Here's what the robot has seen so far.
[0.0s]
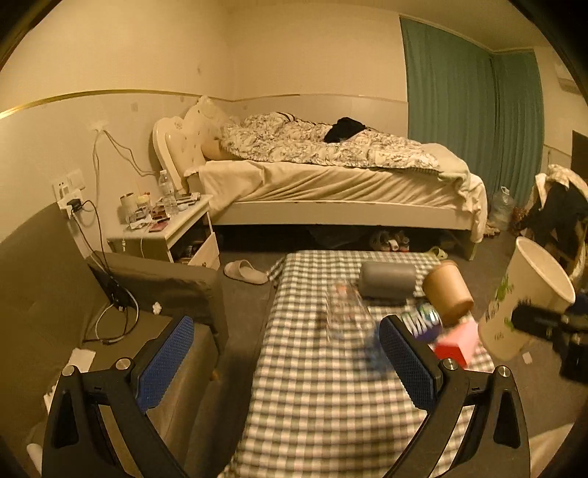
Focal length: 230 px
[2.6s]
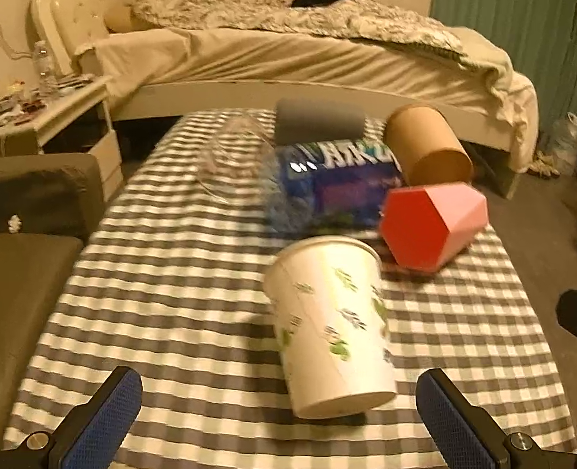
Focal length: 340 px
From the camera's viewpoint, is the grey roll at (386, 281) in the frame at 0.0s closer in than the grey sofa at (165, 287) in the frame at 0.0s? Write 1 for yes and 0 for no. 1
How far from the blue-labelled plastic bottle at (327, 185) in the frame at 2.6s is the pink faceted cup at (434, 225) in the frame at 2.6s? about 3.4in
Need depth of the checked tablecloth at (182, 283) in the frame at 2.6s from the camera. about 9.3in
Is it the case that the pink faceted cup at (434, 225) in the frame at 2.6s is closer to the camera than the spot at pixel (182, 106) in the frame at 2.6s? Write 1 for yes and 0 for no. 1
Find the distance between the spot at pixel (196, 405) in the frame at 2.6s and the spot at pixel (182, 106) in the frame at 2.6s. about 49.2in
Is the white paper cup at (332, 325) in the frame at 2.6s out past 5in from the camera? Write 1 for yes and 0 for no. 1
